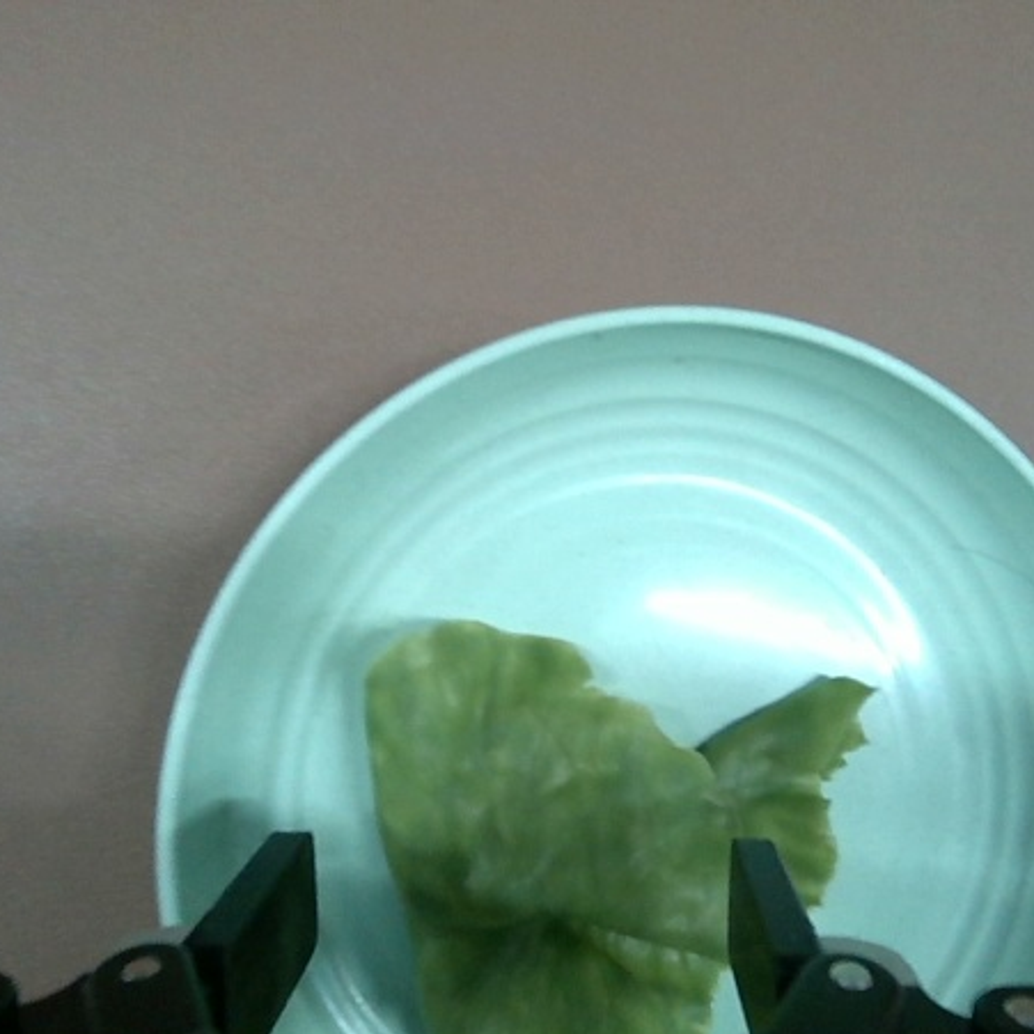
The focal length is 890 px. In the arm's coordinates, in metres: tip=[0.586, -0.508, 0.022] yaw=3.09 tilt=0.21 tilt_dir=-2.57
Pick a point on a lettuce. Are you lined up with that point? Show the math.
Lettuce: at (558, 837)
Where the gripper would land: (521, 892)
Offset right in the image ≈ 0.008 m
Offset up in the image ≈ 0.009 m
Image right, in the arm's axes = (cos(yaw), sin(yaw)) = (cos(3.09), sin(3.09)) = (-0.999, 0.052)
Image up, in the arm's axes = (-sin(yaw), cos(yaw)) = (-0.052, -0.999)
Move = offset right × image right + offset up × image up = 0.008 × (-0.999, 0.052) + 0.009 × (-0.052, -0.999) = (-0.008, -0.009) m
New position = tip + move = (0.586, -0.508) + (-0.008, -0.009) = (0.578, -0.517) m
Length of the move = √((-0.008)² + (-0.009)²) = 0.012 m
Lined up (within 0.02 m)? 0.012 < 0.02, so yes
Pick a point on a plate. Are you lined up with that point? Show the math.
Plate: at (732, 503)
Where the gripper would land: (521, 892)
Offset right in the image ≈ 0.047 m
Offset up in the image ≈ 0.075 m
Image right, in the arm's axes = (cos(yaw), sin(yaw)) = (cos(3.09), sin(3.09)) = (-0.999, 0.052)
Image up, in the arm's axes = (-sin(yaw), cos(yaw)) = (-0.052, -0.999)
Move = offset right × image right + offset up × image up = 0.047 × (-0.999, 0.052) + 0.075 × (-0.052, -0.999) = (-0.051, -0.072) m
New position = tip + move = (0.586, -0.508) + (-0.051, -0.072) = (0.535, -0.580) m
Length of the move = √((-0.051)² + (-0.072)²) = 0.088 m
Lined up (within 0.02 m)? 0.088 ≥ 0.02, so no
